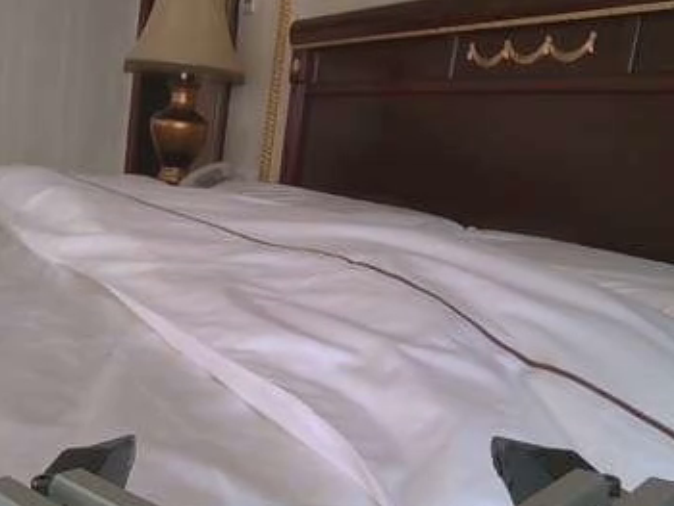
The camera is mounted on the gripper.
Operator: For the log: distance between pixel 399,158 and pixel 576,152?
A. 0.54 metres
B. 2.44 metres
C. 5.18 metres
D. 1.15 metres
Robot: A.
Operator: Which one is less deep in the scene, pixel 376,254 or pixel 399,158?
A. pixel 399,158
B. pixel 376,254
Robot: B.
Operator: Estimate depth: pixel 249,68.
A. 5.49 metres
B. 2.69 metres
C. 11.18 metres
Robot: B.
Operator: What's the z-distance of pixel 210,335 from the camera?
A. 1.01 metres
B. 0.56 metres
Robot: B.
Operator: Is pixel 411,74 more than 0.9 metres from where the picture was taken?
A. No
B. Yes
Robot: B.
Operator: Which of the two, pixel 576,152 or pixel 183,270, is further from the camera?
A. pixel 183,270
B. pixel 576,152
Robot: B.
